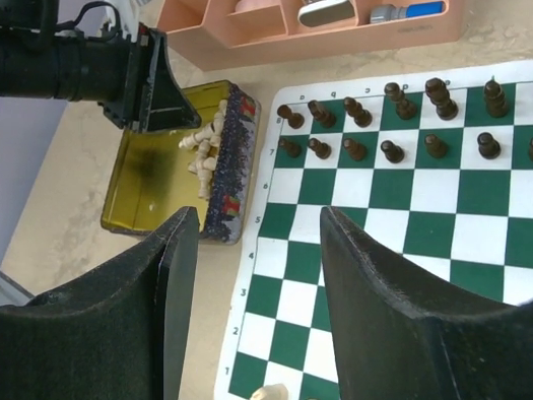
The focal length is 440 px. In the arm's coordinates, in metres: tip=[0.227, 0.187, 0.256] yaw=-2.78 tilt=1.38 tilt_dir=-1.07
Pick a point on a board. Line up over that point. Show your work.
Board: pixel (525, 228)
Spot straight below the gripper: (448, 303)
Gap right in the picture ~ 0.063 m
Gap up in the picture ~ 0.047 m
Picture right, in the arm's axes = (cos(yaw), sin(yaw)) = (cos(-2.78), sin(-2.78)) = (-0.935, -0.354)
Picture up, in the arm's axes = (-sin(yaw), cos(yaw)) = (0.354, -0.935)
Move = gap right * picture right + gap up * picture up = 0.063 * (-0.935, -0.354) + 0.047 * (0.354, -0.935) = (-0.042, -0.066) m
New position = tip + move = (0.227, 0.187) + (-0.042, -0.066) = (0.185, 0.121) m
Length of the move = sqrt((-0.042)**2 + (-0.066)**2) = 0.078 m
Lined up to begin with (within 0.02 m)? 0.078 >= 0.02, so no
